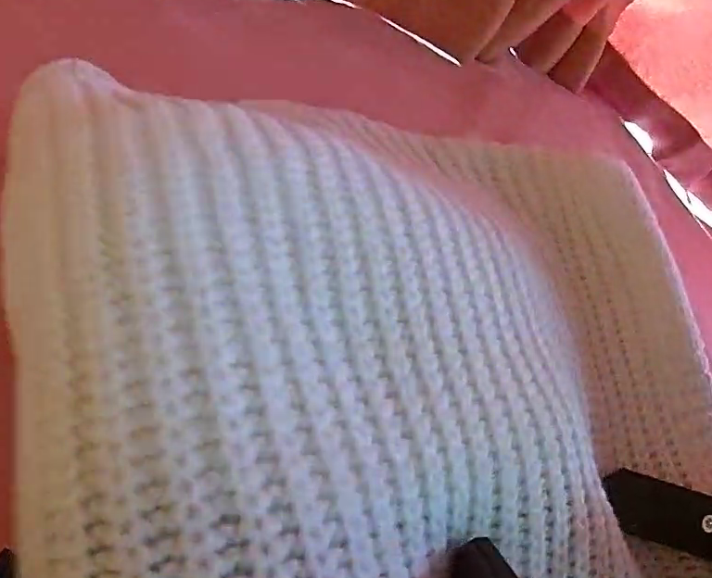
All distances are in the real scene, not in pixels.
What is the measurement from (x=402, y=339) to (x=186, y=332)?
0.160 ft

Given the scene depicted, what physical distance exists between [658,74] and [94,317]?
0.634 metres

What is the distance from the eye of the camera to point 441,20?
40.4 centimetres

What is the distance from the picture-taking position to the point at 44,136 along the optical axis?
12.2 centimetres

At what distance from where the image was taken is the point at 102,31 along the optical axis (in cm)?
24.5

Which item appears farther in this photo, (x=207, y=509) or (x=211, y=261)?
(x=211, y=261)

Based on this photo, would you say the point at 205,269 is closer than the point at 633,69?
Yes

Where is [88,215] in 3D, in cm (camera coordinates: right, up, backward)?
(-5.4, 1.7, -11.0)

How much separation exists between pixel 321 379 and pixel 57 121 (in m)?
0.089

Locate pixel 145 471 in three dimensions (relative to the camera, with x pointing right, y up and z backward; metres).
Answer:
(-0.035, -0.031, -0.089)

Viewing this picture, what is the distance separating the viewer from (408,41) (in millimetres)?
400

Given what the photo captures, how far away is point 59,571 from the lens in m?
0.078

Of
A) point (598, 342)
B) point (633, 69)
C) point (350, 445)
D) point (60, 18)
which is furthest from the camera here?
point (633, 69)

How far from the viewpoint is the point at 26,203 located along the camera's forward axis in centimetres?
11.4

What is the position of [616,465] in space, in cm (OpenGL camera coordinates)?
(8.2, -4.9, -15.8)

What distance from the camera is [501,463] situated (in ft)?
0.411

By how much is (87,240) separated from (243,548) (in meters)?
0.068

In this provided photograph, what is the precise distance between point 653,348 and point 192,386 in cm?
15.3

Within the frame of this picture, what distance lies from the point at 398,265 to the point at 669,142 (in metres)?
0.619

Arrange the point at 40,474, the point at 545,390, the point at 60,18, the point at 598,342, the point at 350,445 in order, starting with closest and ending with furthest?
the point at 40,474
the point at 350,445
the point at 545,390
the point at 598,342
the point at 60,18

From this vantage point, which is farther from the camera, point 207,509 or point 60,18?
point 60,18

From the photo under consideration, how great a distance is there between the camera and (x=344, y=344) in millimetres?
120

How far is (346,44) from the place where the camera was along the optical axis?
13.66 inches
